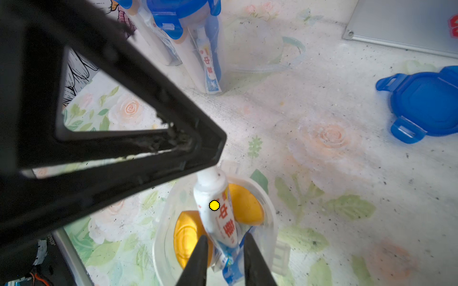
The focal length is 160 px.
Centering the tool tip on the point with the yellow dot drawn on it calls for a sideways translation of 0.6 centimetres left.
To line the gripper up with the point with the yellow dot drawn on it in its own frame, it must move 2.3 centimetres up.
